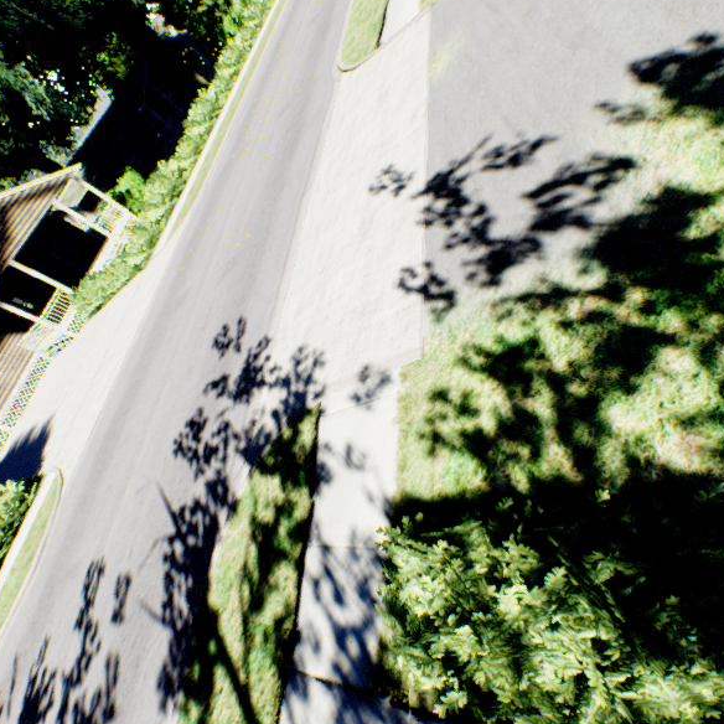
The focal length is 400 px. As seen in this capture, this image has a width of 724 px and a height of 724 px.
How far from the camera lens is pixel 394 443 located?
450cm

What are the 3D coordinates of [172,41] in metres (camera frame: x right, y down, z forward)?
(-18.84, -31.94, 39.29)

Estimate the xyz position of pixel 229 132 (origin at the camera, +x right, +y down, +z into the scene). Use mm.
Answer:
(-6978, -12159, 20875)

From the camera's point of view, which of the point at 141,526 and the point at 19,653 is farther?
the point at 19,653

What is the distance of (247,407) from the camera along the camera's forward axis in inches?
282

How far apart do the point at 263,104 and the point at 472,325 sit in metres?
18.7

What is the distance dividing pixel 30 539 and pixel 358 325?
13084mm

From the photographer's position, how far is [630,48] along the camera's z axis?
4871mm

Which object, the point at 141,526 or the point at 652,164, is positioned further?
the point at 141,526

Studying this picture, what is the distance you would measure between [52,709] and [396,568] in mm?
8103

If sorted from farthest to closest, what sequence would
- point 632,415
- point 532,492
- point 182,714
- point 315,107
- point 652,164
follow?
point 315,107
point 182,714
point 652,164
point 532,492
point 632,415

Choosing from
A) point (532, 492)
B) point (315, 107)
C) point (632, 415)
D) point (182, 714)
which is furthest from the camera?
point (315, 107)

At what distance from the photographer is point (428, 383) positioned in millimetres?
4637

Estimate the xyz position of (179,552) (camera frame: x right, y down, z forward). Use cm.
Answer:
(-302, 314, 658)

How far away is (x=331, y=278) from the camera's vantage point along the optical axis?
7097 millimetres

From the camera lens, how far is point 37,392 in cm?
2529

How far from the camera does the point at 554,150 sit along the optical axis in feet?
16.3

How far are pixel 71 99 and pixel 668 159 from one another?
63522 millimetres

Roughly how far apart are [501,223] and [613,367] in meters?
2.45

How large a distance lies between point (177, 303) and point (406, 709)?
12.7 metres

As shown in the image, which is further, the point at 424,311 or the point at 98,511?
the point at 98,511

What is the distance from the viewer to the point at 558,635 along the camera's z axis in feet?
7.60

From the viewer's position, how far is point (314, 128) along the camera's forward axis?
1169cm
